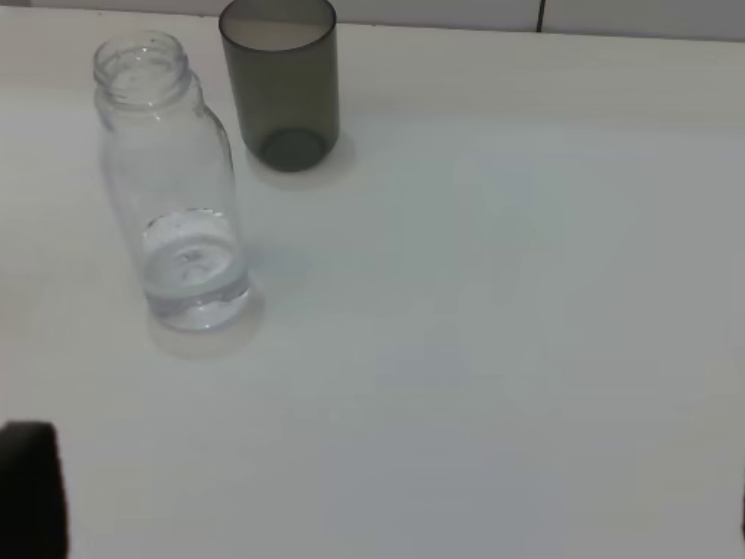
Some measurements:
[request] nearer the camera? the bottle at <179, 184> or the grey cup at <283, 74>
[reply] bottle
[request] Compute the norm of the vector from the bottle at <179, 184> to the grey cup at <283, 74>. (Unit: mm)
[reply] 120
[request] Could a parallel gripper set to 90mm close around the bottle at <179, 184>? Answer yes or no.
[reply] Yes.
